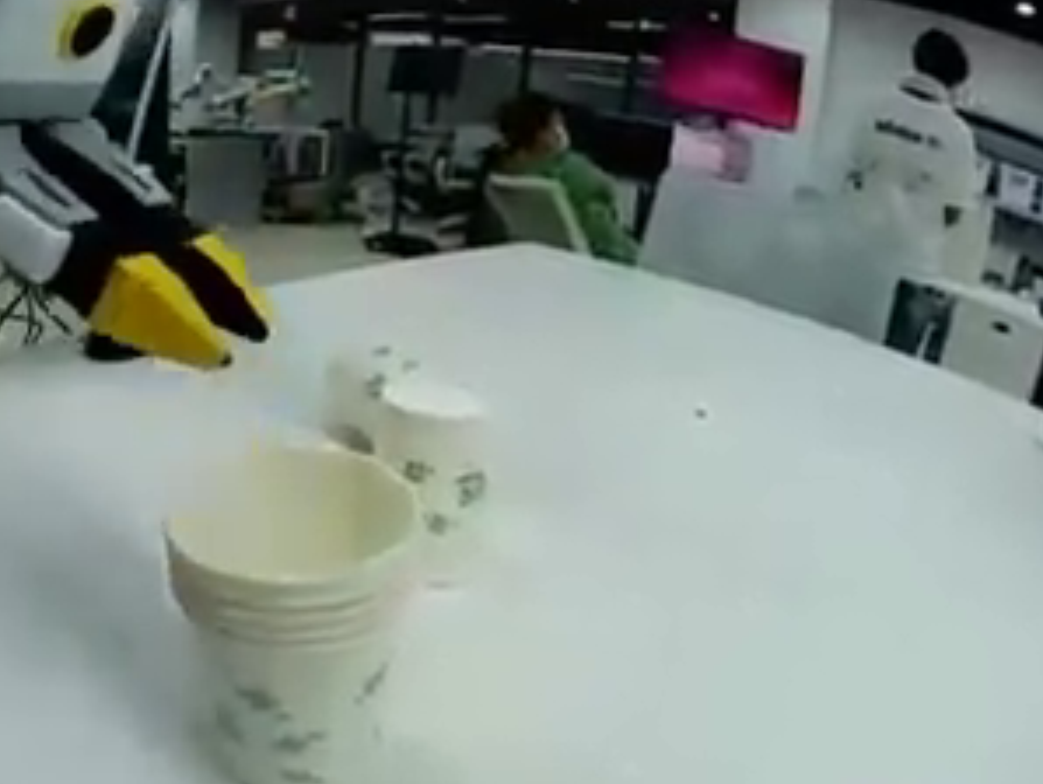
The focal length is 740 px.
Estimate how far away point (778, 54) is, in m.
2.434
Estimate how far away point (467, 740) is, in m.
0.266
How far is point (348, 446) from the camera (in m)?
0.486
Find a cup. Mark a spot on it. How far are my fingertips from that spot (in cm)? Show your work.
Where the fingertips would meet: at (479, 750), depth ≈ 12.8 cm
Cup: at (292, 712), depth ≈ 21.0 cm
Forward = object depth - fingertip depth = 21.0 - 12.8 = 8.2 cm
Right of the fingertips ≈ -4.9 cm
Down from the fingertips ≈ 2.4 cm
Straight-line distance = sqrt(forward^2 + right^2 + down^2) = sqrt(8.2^2 + (-4.9)^2 + 2.4^2) = 9.8 cm
